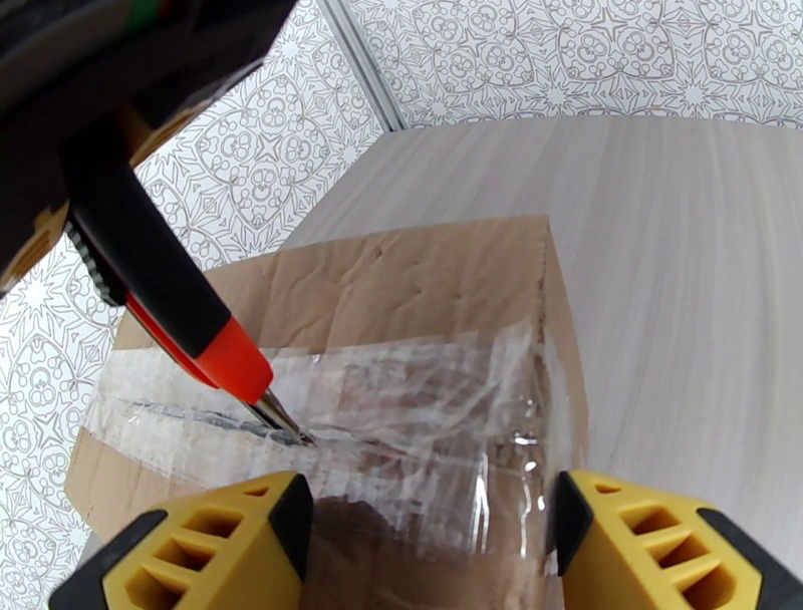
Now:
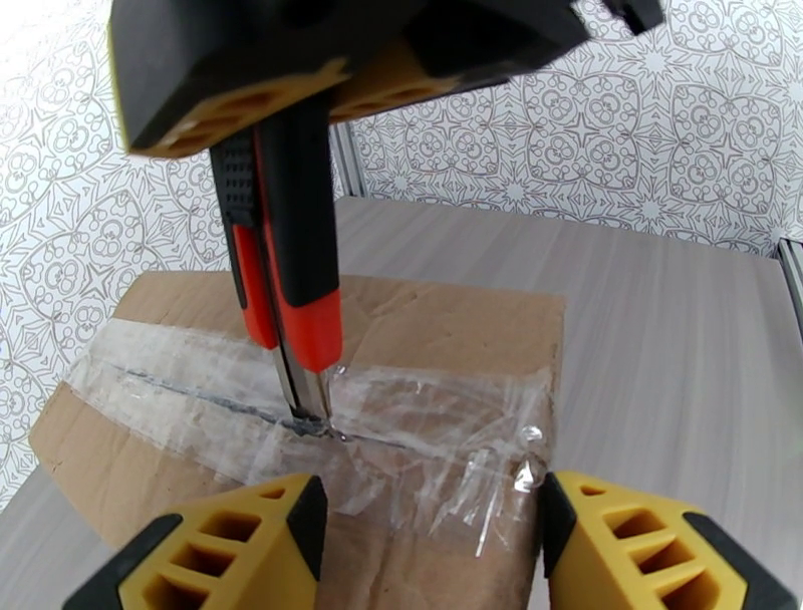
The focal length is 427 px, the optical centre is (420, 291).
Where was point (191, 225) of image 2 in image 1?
[234, 195]
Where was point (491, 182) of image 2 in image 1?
[529, 90]
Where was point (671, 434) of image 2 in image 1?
[759, 323]
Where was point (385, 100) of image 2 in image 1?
moved
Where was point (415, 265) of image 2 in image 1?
[471, 184]
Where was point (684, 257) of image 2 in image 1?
[737, 139]
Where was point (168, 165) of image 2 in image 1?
[196, 144]
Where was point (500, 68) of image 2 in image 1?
moved
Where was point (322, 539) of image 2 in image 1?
on the gripper
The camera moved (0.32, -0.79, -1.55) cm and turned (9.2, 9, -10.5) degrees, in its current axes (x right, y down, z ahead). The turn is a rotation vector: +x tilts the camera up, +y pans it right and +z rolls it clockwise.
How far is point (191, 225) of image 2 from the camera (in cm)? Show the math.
Same point in image 1: (234, 195)
Lens distortion: too large to triangulate
Depth by eye ≈ 50.9 cm
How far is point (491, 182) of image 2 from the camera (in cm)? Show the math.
Same point in image 1: (529, 90)
Lens distortion: too large to triangulate
Depth by eye ≈ 63.0 cm
